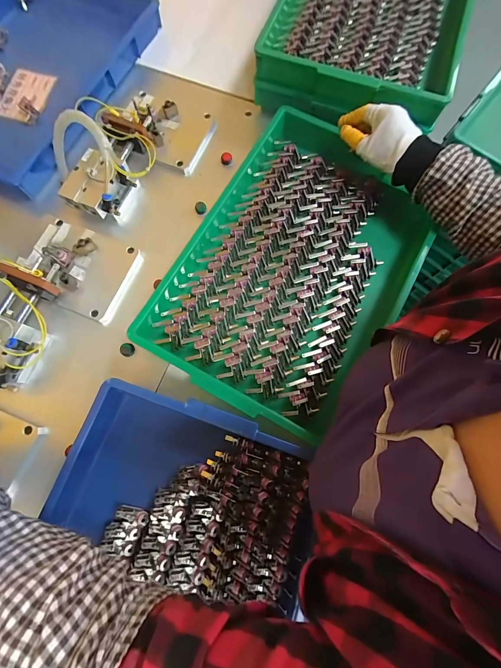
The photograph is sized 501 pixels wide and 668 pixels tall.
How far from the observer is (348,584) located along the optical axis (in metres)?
0.190

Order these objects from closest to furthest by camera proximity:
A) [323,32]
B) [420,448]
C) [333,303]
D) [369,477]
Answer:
[420,448] < [369,477] < [333,303] < [323,32]

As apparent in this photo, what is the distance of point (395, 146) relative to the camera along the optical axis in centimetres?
38.1

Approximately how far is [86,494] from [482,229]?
1.850 ft

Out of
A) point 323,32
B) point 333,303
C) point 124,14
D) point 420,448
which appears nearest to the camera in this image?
point 420,448

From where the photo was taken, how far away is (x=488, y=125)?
19.59 inches

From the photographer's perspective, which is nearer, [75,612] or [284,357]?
[75,612]

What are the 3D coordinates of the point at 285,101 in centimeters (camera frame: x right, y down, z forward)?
(5.6, -37.2, 47.8)

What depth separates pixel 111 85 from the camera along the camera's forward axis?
51.0 cm

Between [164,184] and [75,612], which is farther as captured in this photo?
[164,184]

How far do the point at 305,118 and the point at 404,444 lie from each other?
0.467m

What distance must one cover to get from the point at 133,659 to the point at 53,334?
0.365 metres

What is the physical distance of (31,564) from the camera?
0.222 meters

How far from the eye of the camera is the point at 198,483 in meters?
0.344

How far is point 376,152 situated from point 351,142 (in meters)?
0.042

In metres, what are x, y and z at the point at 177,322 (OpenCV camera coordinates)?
(-0.099, -0.015, 0.402)

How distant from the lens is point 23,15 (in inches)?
22.16

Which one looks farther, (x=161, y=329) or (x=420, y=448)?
(x=161, y=329)

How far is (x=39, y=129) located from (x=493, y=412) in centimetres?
69.9

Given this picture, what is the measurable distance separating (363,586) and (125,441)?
29.3 centimetres

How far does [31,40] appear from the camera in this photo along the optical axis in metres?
0.566

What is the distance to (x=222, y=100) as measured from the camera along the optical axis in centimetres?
50.4

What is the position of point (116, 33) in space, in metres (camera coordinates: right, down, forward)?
(-0.251, -0.565, 0.562)
